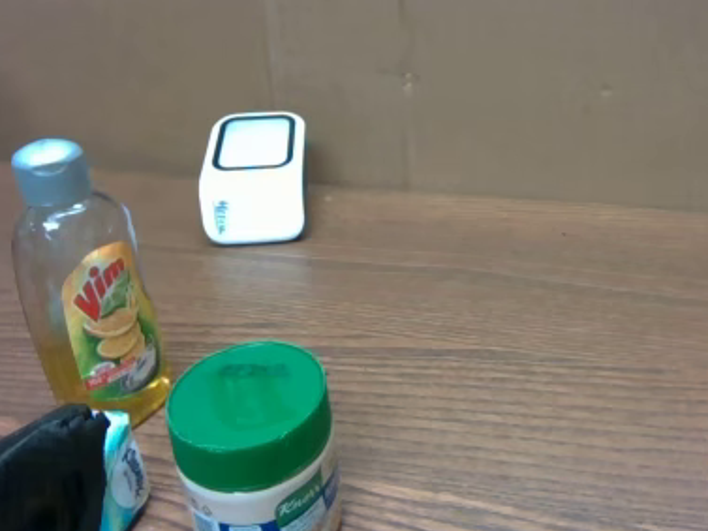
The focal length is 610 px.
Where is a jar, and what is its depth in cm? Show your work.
Location: (250, 406)
Endpoints: (176, 461), (332, 442)
Apparent size = √((332 - 176)² + (461 - 442)²) = 157 px
Physical size ≈ 6.1 cm
Depth = focal length · physical size / apparent size = 610 · 6.1 / 157 = 23.7 cm
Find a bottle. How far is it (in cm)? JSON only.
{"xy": [87, 304], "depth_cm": 30.8}
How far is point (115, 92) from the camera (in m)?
0.702
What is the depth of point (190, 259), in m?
0.526
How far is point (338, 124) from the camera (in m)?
0.649
